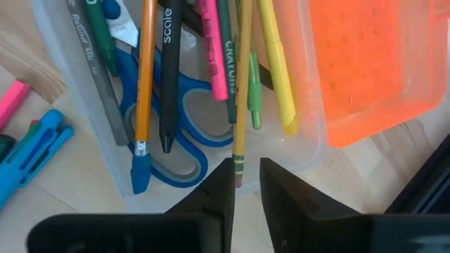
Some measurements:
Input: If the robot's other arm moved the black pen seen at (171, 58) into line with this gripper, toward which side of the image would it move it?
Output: Right
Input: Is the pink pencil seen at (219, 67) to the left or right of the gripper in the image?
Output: Left
